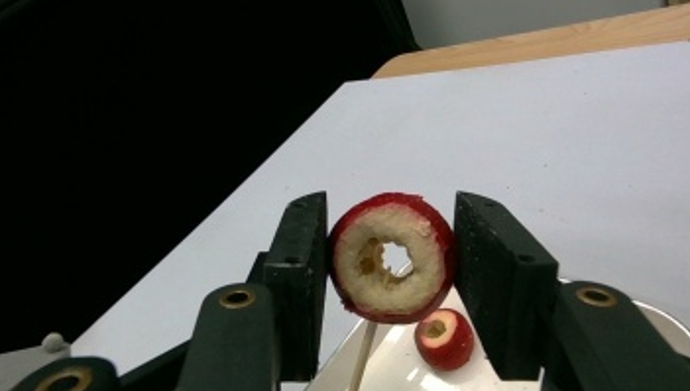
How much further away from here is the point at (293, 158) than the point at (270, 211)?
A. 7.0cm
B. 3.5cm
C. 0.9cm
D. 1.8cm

A.

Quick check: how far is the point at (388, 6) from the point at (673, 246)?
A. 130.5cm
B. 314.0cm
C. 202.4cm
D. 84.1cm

A.

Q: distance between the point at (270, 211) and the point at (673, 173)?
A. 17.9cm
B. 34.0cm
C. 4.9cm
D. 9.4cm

B.

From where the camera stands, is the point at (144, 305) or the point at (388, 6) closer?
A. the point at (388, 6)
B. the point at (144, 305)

B.

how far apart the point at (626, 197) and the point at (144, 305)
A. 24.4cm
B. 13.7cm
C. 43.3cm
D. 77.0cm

C.

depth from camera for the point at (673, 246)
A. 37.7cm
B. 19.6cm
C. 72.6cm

B.

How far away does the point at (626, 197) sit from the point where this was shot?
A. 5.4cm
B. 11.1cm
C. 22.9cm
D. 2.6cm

C.

